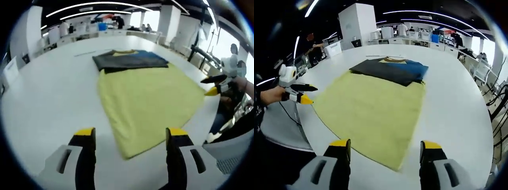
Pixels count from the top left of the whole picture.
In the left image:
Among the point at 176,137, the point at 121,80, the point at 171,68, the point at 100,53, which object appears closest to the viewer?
the point at 176,137

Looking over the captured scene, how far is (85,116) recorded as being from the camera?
0.471 feet

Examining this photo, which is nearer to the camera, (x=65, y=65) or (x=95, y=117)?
(x=95, y=117)

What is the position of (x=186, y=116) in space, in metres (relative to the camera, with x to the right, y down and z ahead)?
(0.135, 0.055, 0.165)

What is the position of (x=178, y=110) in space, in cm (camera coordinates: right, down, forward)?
(11.7, 4.0, 17.6)

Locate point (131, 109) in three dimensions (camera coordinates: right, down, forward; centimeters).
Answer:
(0.3, 3.2, 16.6)

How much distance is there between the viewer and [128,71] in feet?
0.854

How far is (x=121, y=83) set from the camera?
0.218m

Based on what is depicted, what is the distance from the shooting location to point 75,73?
23.6 centimetres

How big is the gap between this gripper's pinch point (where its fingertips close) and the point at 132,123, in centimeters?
2.2

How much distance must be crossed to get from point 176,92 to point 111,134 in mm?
204

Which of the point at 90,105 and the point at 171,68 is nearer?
the point at 90,105

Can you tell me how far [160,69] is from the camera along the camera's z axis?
0.308 metres

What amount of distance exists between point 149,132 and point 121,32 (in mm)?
2561

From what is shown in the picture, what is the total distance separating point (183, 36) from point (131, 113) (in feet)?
16.911

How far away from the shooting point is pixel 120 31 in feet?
6.229

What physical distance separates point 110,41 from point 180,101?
67.1cm

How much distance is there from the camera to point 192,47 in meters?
0.573

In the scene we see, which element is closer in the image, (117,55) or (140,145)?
(140,145)

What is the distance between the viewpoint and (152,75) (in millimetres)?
263

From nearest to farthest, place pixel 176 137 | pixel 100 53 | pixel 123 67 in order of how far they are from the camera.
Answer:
pixel 176 137, pixel 123 67, pixel 100 53

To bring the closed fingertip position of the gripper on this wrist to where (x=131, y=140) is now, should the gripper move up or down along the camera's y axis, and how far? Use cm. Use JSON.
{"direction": "down", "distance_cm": 2.7}

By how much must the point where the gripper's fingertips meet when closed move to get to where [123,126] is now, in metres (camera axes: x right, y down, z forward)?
(-0.010, 0.008, 0.015)

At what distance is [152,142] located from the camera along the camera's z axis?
122 millimetres

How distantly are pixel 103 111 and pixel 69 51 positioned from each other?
550mm

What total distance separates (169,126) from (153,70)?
21.1cm

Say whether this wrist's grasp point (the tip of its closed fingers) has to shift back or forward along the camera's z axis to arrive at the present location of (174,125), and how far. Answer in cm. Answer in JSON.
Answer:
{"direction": "forward", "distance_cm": 2.2}
